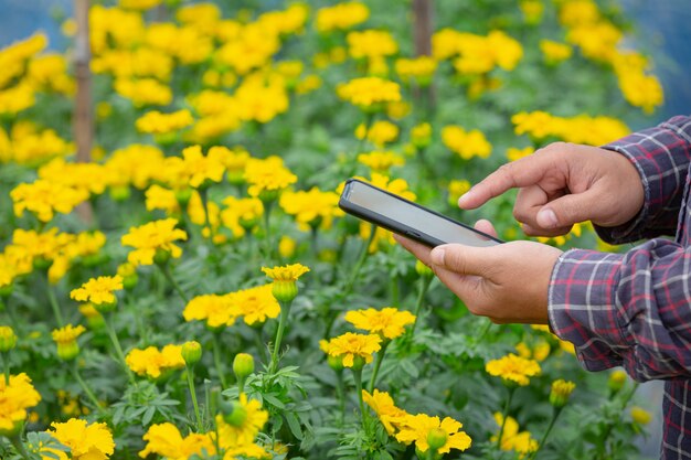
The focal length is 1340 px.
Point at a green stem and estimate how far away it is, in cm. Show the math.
Location: (279, 335)
Edge pixels: (270, 373), (286, 302)
Size in the image = √((286 - 270)² + (373 - 302)²) = 73 px
True size ≈ 6.6 cm
Distance = focal length × true size / size in the image = 1340 × 6.6 / 73 = 121.2 cm
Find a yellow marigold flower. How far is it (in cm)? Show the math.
Location: (45, 199)
Edge pixels: (12, 200), (87, 198)
Size in the image = √((87 - 12)² + (200 - 198)²) = 75 px
True size ≈ 8.3 cm
Distance = focal length × true size / size in the image = 1340 × 8.3 / 75 = 148.3 cm
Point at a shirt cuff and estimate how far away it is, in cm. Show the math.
Location: (588, 307)
Edge pixels: (575, 249), (602, 370)
Size in the image = √((602 - 575)² + (370 - 249)²) = 124 px
True size ≈ 9.9 cm
Distance = focal length × true size / size in the image = 1340 × 9.9 / 124 = 107.0 cm
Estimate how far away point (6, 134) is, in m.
1.957
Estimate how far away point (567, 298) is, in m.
1.079
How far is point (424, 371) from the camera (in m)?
1.410
